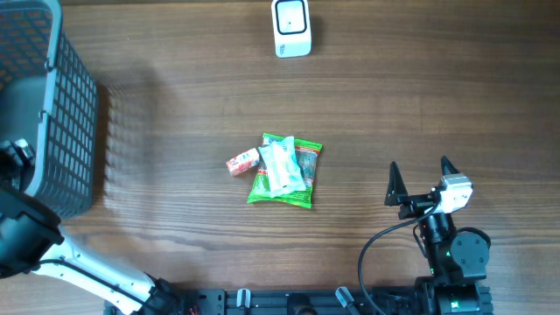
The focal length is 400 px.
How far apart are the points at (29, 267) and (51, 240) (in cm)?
4.3
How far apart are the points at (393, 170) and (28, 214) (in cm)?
57.6
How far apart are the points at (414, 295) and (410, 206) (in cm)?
16.5
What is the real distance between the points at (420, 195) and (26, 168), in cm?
76.7
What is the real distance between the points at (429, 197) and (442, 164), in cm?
10.1
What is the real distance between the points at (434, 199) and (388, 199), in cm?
7.9
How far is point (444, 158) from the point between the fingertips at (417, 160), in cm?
4.9
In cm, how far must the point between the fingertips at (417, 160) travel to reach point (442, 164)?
5.0
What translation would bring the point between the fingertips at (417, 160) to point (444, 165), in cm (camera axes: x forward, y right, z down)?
0.2, 5.0, 1.0
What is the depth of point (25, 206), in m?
0.518
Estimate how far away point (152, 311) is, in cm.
68.0
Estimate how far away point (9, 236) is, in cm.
51.4
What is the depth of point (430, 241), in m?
0.684
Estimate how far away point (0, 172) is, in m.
0.777
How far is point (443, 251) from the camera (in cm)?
61.9
